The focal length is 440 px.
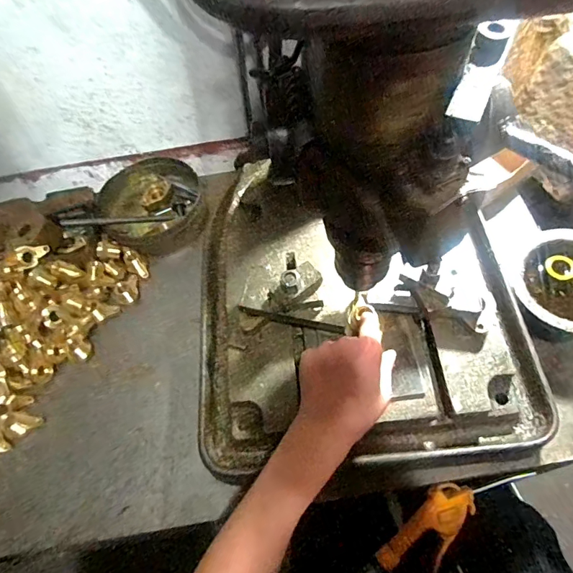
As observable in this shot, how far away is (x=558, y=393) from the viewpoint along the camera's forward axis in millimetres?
505

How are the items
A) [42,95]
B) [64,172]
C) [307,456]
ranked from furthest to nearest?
[64,172] → [42,95] → [307,456]

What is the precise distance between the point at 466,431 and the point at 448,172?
33.1 cm

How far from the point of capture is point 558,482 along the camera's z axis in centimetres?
100.1

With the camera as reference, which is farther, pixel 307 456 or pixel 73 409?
pixel 73 409

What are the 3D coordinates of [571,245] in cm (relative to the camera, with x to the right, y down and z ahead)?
(34.3, -5.0, 52.3)

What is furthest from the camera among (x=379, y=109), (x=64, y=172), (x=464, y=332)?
(x=64, y=172)

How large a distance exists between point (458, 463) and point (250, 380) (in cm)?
25.6

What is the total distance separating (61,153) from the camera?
130.3 cm

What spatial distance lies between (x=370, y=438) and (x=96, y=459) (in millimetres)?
328

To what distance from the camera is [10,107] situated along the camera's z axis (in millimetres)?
1191

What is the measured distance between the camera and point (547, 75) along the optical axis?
2.816 ft

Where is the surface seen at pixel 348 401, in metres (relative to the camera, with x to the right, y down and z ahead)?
(0.052, 0.097, 0.367)

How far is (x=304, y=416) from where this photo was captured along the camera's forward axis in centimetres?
37.0

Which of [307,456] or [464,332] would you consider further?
[464,332]

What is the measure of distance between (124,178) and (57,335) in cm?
26.3

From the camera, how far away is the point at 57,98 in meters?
1.153

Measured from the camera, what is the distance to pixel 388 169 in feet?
0.808

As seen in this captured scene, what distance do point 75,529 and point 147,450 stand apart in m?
0.106

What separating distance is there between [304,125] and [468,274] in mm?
332

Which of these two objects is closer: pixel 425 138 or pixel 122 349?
pixel 425 138

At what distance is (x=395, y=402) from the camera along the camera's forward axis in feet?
1.461

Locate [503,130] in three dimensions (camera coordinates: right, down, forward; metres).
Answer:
(0.147, -0.105, 0.294)
